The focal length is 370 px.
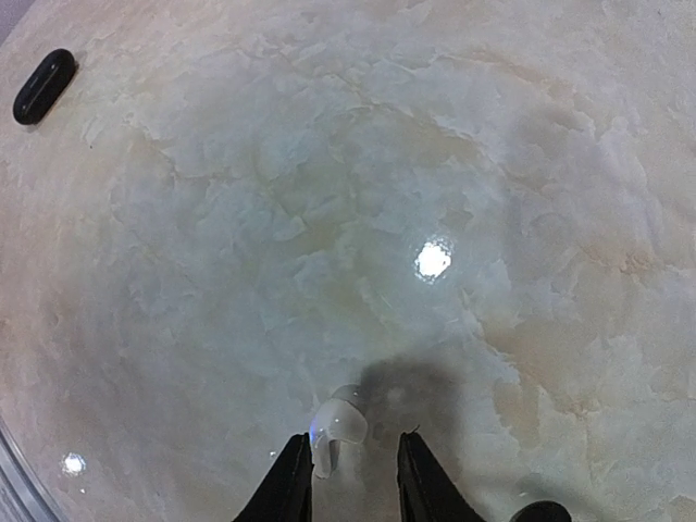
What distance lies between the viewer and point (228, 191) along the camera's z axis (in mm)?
151

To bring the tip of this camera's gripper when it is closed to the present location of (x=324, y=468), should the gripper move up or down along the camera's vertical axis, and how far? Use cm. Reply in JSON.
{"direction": "down", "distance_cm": 2.2}

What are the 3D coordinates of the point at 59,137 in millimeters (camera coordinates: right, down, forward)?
(-199, -84, 191)

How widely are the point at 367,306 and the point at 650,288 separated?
0.112 m

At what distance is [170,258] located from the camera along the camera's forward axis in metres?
0.150

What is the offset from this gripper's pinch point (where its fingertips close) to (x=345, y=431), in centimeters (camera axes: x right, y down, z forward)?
(-0.3, 0.4, 2.1)

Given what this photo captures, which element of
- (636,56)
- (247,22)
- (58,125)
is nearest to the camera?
(636,56)

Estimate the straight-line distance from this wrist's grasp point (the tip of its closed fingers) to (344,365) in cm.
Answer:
3.8

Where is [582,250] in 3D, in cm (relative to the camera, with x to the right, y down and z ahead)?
(8.6, -0.3, 11.9)

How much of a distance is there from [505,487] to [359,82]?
6.81 inches

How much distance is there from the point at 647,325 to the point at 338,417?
0.121 metres

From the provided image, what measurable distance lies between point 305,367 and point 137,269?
92 mm

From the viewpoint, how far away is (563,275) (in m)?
0.119

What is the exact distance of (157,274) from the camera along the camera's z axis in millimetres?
150

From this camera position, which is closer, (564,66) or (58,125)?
(564,66)

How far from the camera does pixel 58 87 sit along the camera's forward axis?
0.646ft

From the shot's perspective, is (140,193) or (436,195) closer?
(436,195)

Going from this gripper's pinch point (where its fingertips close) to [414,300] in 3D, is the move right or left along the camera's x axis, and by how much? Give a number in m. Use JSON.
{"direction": "right", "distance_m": 0.022}

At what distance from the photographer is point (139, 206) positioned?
0.160 meters

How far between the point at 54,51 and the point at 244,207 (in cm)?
23.1

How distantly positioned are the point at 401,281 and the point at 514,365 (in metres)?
0.051

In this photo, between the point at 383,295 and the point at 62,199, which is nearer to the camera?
the point at 383,295

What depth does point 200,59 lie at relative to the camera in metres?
0.174

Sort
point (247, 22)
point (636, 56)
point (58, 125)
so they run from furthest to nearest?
1. point (58, 125)
2. point (247, 22)
3. point (636, 56)

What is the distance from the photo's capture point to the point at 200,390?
0.136 meters

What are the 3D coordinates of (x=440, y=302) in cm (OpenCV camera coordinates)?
(3.2, 1.5, 12.6)

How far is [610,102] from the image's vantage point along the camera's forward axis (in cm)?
12.7
